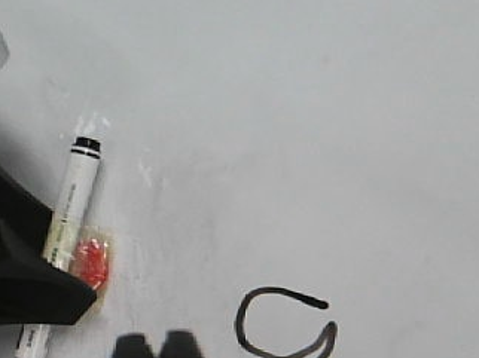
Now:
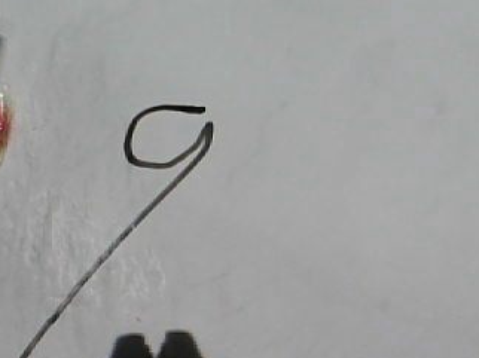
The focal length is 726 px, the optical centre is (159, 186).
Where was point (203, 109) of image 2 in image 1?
[325, 304]
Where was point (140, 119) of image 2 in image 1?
[254, 298]
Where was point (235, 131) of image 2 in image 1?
[361, 340]
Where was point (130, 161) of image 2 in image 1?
[242, 344]
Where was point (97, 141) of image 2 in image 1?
[206, 311]
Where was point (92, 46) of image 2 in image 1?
[202, 197]
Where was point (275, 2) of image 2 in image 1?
[413, 196]
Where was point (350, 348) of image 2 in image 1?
out of view
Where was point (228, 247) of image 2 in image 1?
out of view
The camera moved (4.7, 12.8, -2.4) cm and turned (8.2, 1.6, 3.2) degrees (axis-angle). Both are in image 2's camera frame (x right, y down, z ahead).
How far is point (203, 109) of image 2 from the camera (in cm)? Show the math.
Match in image 1: (325, 304)
Lens distortion: small
Corrected for the turn = (325, 304) rotated by (-8.2, -1.6, -3.2) degrees = (318, 403)
Disparity in y = 403 − 109 = 294 px
Pixels from centre = 403 − 186 = 217 px
Depth = (focal length × move down − pixels from centre × move ahead) ÷ disparity = (726 × 12.8 − 217 × (-2.4)) ÷ 294 = (9292.8 − (-520.8)) ÷ 294 = 9813.6 ÷ 294 = 33.4 cm
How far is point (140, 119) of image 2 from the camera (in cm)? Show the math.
Match in image 1: (254, 298)
Lens distortion: small
Corrected for the turn = (254, 298) rotated by (-8.2, -1.6, -3.2) degrees = (245, 402)
Disparity in y = 402 − 119 = 283 px
Pixels from centre = 402 − 186 = 216 px
Depth = (focal length × move down − pixels from centre × move ahead) ÷ disparity = (726 × 12.8 − 216 × (-2.4)) ÷ 283 = (9292.8 − (-518.4)) ÷ 283 = 9811.2 ÷ 283 = 34.7 cm
